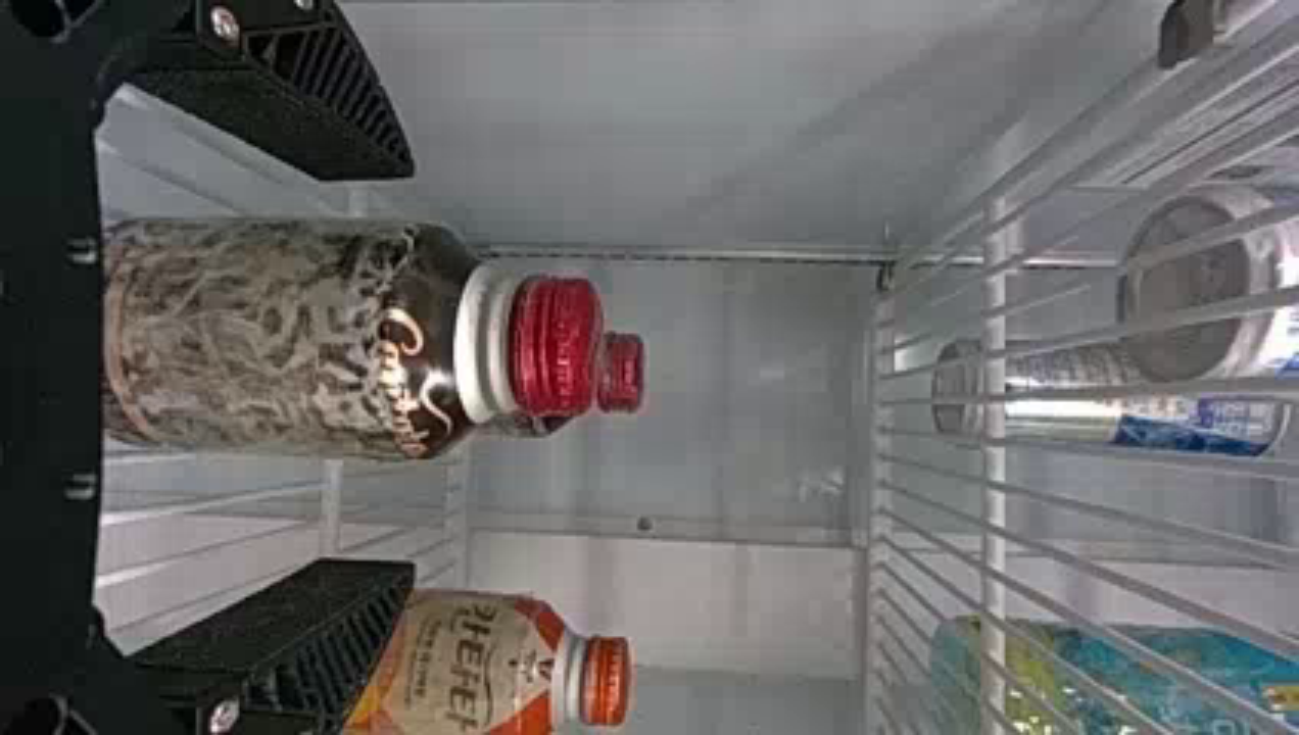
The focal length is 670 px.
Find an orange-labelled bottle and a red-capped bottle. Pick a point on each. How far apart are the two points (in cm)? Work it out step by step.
Orange-labelled bottle: pixel (488, 672), depth ≈ 28.2 cm
Red-capped bottle: pixel (323, 338), depth ≈ 15.2 cm
Offset across the image ≈ 13.7 cm
Depth offset = 28.2 − 15.2 = 13.0 cm
Distance = √(offset across the image² + depth offset²) = √(13.7² + 13.0²) = 18.9 cm
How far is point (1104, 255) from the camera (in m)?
0.39
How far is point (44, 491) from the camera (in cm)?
7.0
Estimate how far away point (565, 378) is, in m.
0.17
